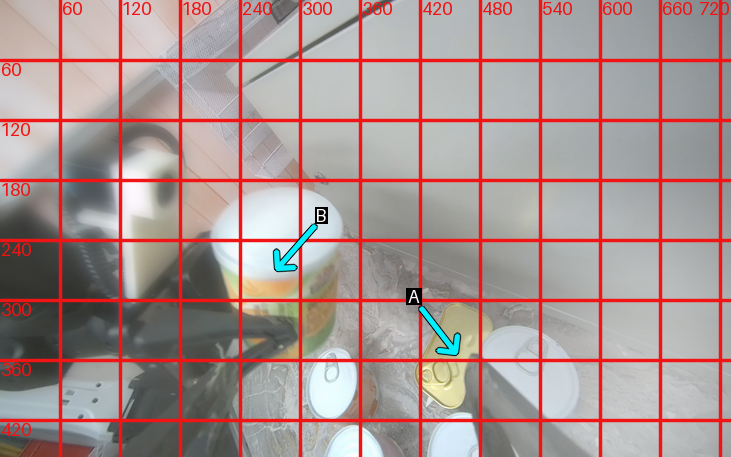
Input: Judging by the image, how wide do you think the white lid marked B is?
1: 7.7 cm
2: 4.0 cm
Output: 1
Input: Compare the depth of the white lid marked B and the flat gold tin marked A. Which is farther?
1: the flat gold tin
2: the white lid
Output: 1
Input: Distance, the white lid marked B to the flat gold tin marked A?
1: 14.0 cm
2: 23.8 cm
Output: 2
